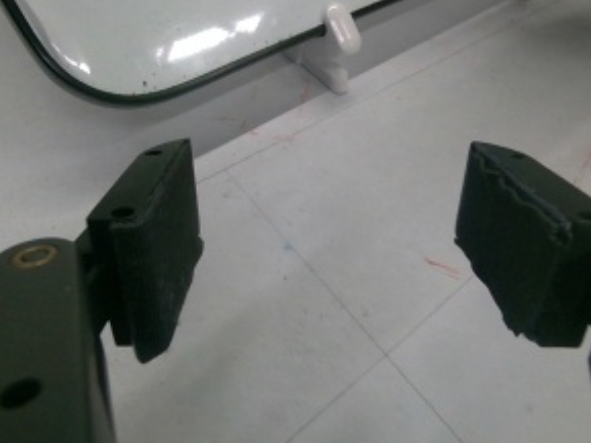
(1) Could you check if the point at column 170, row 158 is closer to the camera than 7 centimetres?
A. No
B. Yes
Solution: A. No
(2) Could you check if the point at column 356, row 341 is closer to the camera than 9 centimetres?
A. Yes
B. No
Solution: B. No
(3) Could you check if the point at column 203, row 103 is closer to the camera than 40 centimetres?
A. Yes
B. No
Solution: A. Yes
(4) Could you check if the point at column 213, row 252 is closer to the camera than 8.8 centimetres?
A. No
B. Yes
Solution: A. No
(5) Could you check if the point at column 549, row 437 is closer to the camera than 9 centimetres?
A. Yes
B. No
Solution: B. No
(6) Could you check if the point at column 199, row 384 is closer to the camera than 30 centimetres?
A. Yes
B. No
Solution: A. Yes
